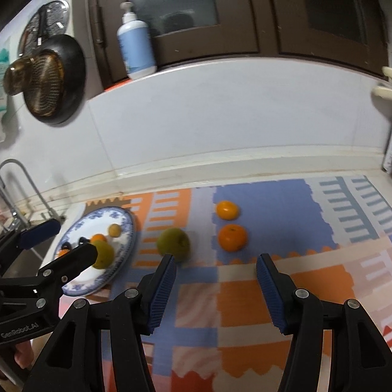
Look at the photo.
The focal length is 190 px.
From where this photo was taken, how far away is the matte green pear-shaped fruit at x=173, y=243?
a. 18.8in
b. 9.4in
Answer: b.
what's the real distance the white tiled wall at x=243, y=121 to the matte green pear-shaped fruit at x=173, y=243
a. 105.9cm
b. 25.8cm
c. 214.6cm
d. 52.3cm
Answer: b.
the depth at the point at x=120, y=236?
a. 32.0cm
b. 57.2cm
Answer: a.
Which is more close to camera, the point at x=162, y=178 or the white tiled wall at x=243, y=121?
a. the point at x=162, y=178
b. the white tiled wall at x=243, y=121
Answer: b.
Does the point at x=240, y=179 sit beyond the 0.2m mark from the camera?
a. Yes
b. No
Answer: a.
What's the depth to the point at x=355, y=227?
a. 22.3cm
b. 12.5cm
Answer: a.
